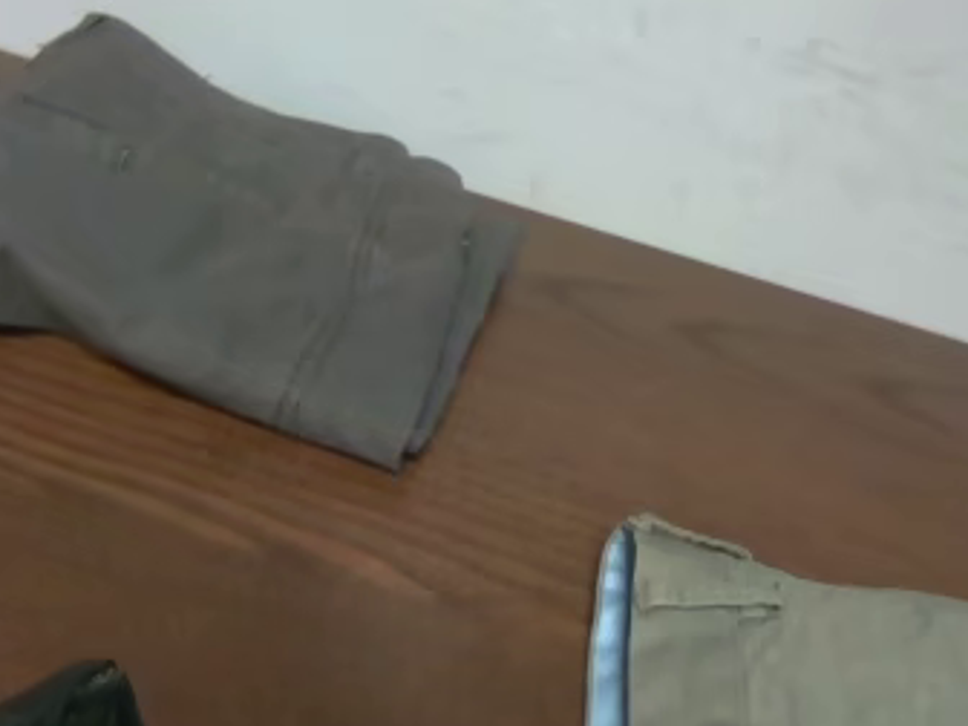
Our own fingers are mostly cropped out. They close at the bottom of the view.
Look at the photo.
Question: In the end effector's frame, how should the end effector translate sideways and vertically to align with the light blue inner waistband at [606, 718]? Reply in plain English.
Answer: The alignment correction needed for the light blue inner waistband at [606, 718] in the tool frame is 0.7 centimeters right and 15.1 centimeters down.

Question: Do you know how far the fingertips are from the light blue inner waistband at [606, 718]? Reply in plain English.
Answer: The gap from the gripper tips to the light blue inner waistband at [606, 718] is around 20.8 centimeters.

